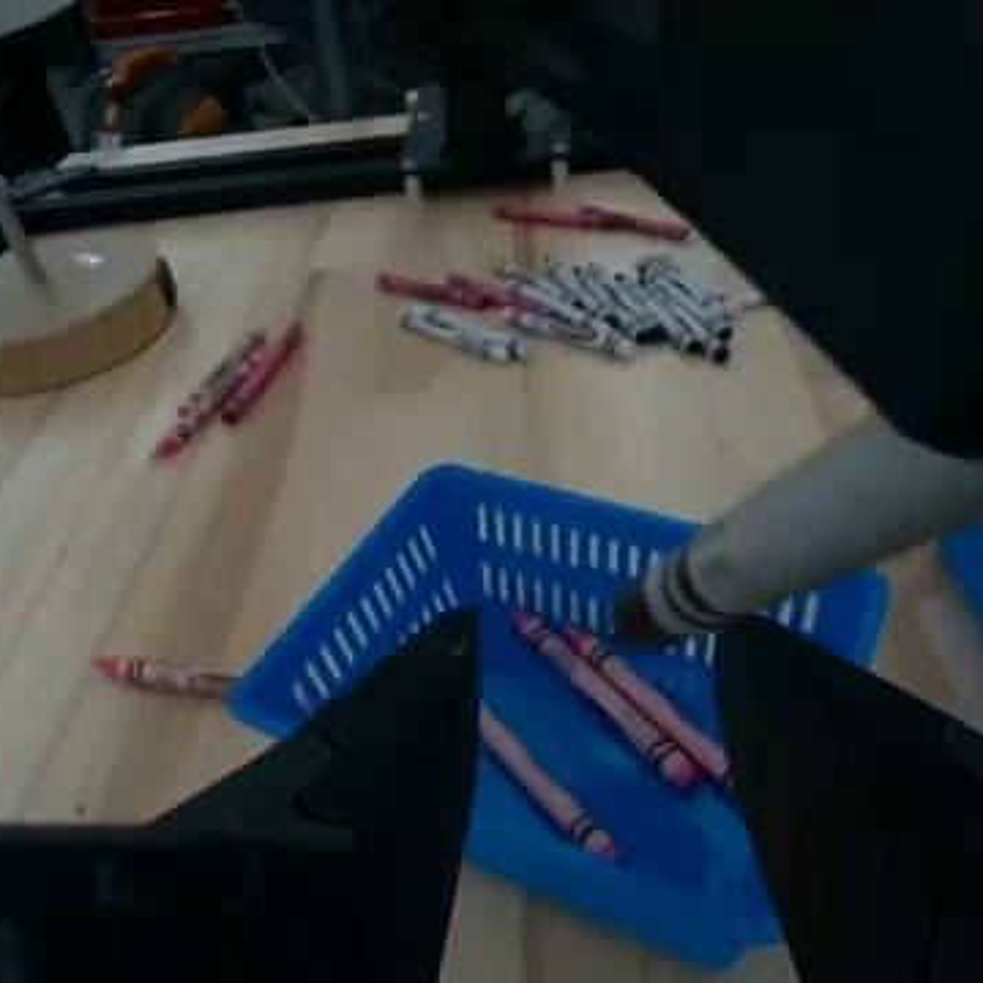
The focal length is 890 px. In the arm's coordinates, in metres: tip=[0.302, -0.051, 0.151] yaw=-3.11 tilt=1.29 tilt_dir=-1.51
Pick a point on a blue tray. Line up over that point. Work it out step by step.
Blue tray: pixel (487, 542)
Going straight down, the gripper lands at: (614, 653)
Error right in the image: about -0.038 m
Error up in the image: about 0.164 m
Image right, in the arm's axes = (cos(yaw), sin(yaw)) = (cos(-3.11), sin(-3.11)) = (-1.000, -0.032)
Image up, in the arm's axes = (-sin(yaw), cos(yaw)) = (0.032, -1.000)
Move = error right * image right + error up * image up = -0.038 * (-1.000, -0.032) + 0.164 * (0.032, -1.000) = (0.043, -0.163) m
Target = tip + move = (0.302, -0.051) + (0.043, -0.163) = (0.345, -0.214) m
Length of the move = sqrt(0.043^2 + (-0.163)^2) = 0.169 m
Lined up to begin with (within 0.02 m)? 0.169 >= 0.02, so no
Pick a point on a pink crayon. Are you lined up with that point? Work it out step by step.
Pink crayon: pixel (651, 741)
Going straight down, the gripper lands at: (614, 653)
Error right in the image: about 0.012 m
Error up in the image: about 0.097 m (as if seen from straight overhead; perspective puts the point's pixel below the landing spot)
Image right, in the arm's axes = (cos(yaw), sin(yaw)) = (cos(-3.11), sin(-3.11)) = (-1.000, -0.032)
Image up, in the arm's axes = (-sin(yaw), cos(yaw)) = (0.032, -1.000)
Move = error right * image right + error up * image up = 0.012 * (-1.000, -0.032) + 0.097 * (0.032, -1.000) = (-0.009, -0.097) m
Target = tip + move = (0.302, -0.051) + (-0.009, -0.097) = (0.293, -0.148) m
Length of the move = sqrt((-0.009)^2 + (-0.097)^2) = 0.097 m
Lined up (within 0.02 m)? 0.097 >= 0.02, so no
